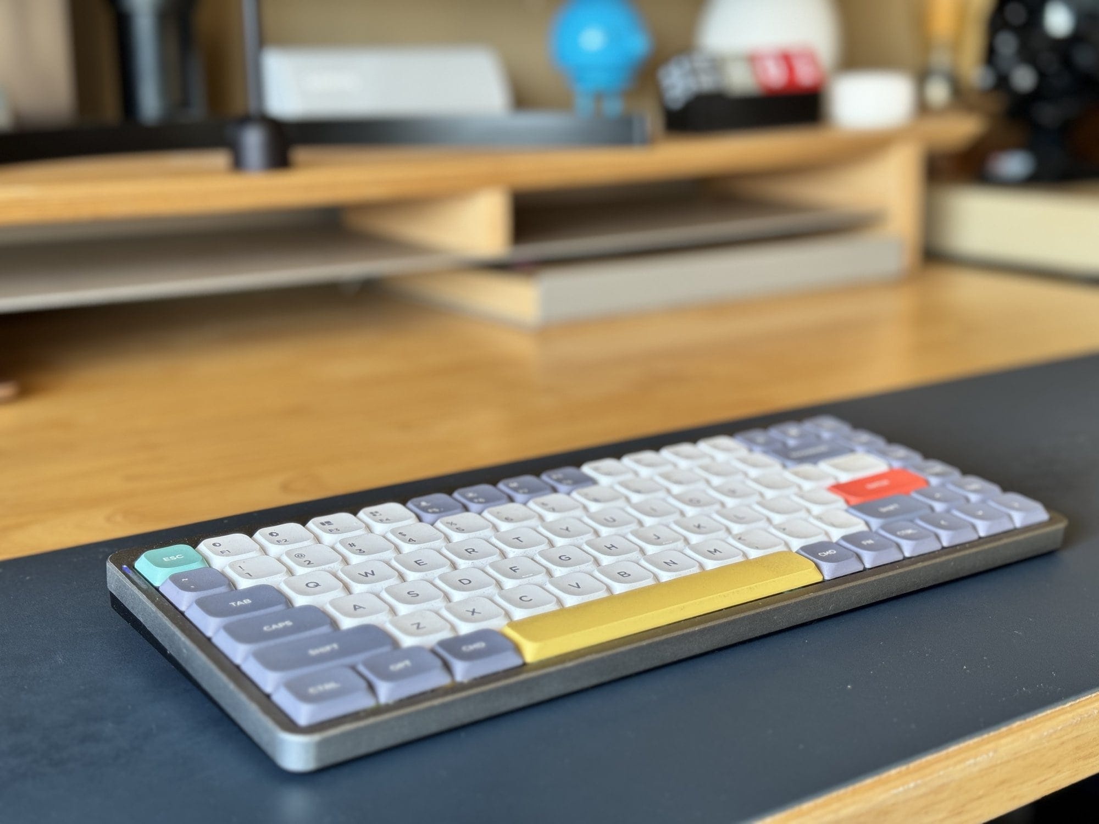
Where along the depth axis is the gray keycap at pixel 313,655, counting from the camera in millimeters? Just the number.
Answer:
505
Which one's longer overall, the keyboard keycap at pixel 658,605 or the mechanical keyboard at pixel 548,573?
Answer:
mechanical keyboard
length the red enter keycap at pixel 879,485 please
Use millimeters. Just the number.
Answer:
33
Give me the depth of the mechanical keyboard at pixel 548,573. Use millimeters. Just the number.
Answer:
561
